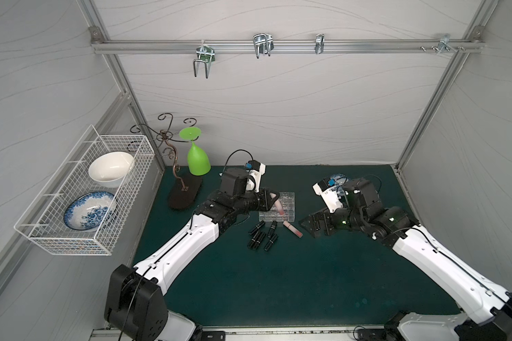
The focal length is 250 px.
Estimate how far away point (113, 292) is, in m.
0.432
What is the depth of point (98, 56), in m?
0.808
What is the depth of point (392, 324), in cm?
66.5
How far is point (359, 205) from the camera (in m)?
0.575
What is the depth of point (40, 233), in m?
0.570
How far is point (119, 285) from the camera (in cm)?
42.4
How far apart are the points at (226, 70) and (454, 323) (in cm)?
96.0
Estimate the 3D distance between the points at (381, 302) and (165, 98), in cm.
108.4
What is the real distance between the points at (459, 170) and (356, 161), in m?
0.464
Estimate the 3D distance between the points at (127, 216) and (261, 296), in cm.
48.7
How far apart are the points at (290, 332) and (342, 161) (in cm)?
82.2
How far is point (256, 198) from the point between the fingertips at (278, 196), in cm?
11.4
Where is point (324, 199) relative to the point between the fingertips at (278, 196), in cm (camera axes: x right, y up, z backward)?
12.2, -0.2, 12.9
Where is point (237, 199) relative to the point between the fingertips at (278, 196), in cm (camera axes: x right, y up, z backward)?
-11.1, -0.4, 14.0
